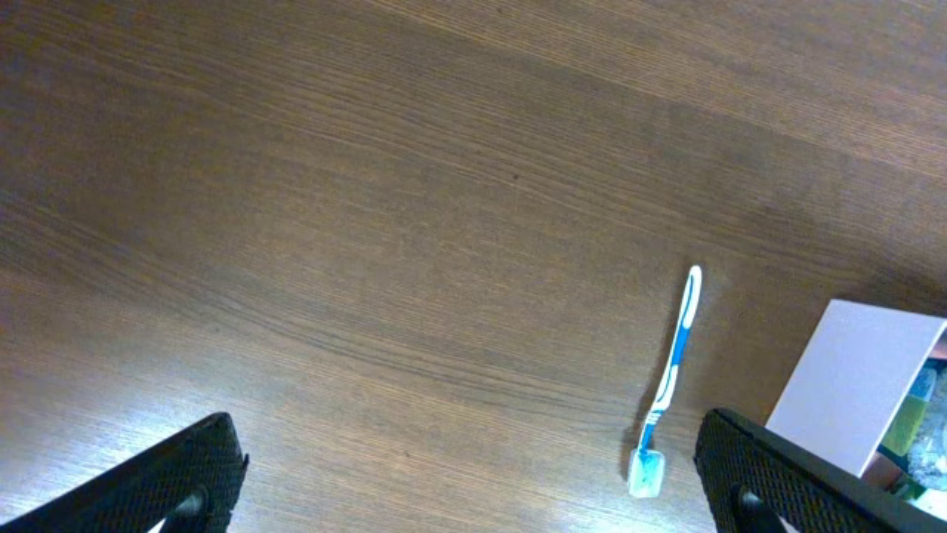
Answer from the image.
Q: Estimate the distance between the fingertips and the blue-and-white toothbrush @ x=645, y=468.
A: About 13.8 in
